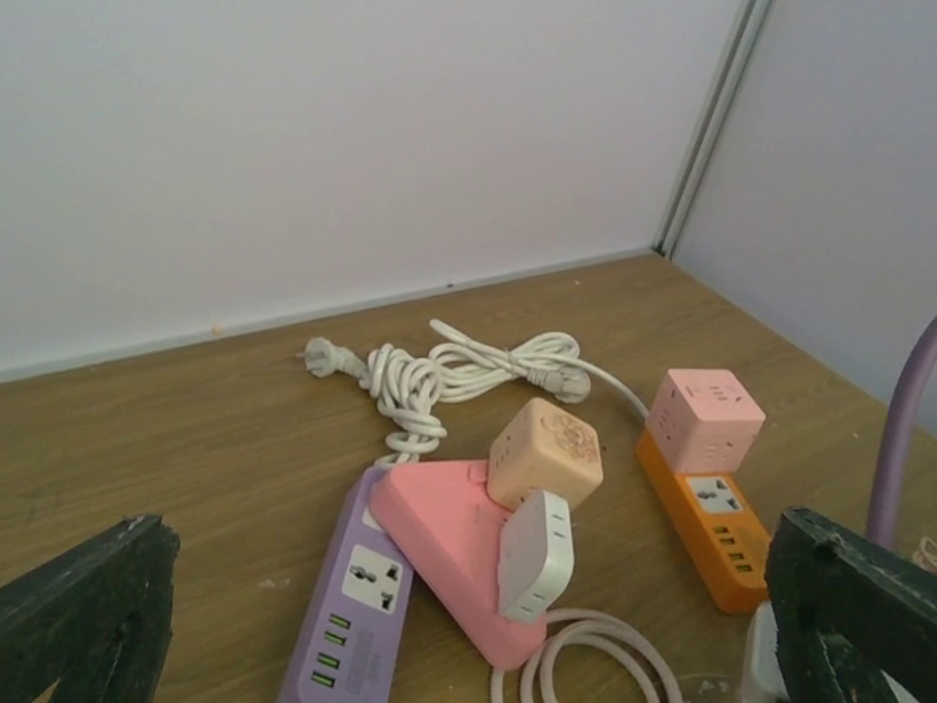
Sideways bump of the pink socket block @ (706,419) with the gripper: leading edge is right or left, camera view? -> right
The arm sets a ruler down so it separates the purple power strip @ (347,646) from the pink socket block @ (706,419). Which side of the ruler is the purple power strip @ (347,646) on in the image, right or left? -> left
